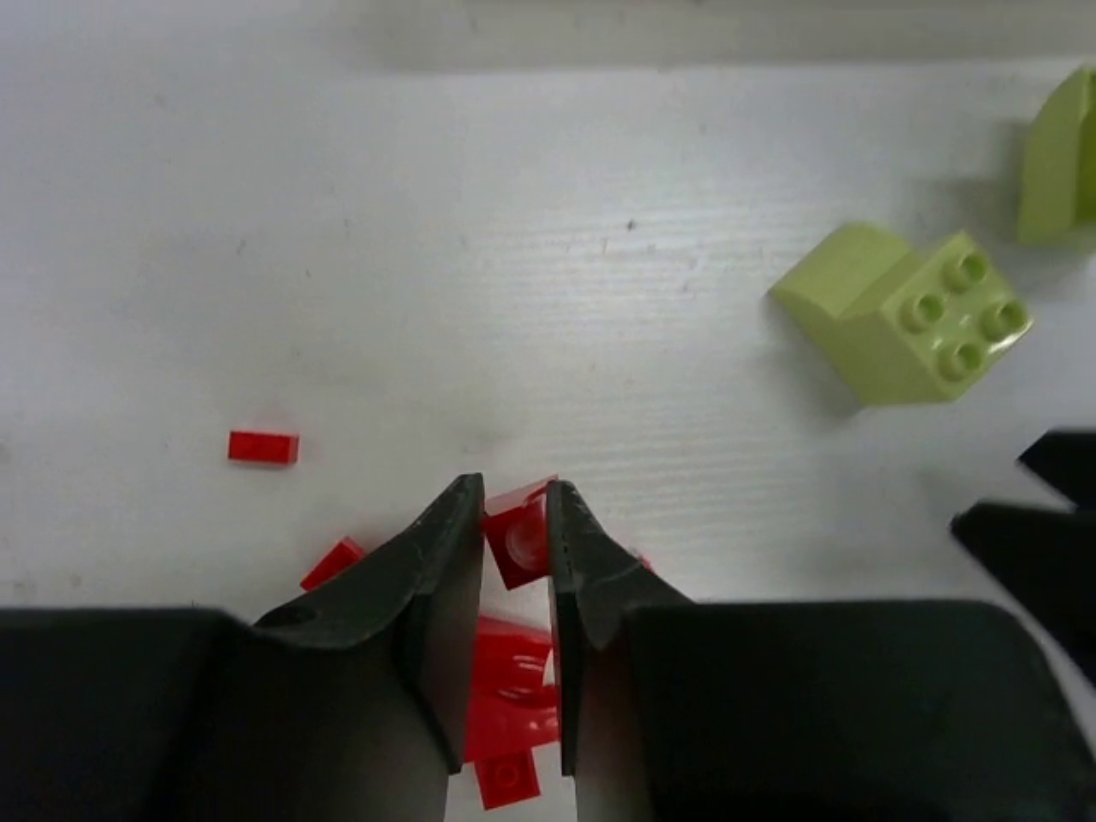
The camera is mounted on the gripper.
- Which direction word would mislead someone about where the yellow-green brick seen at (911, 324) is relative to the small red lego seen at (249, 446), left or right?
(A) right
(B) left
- (B) left
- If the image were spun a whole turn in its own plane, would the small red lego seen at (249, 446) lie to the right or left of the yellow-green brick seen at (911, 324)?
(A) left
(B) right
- (A) left
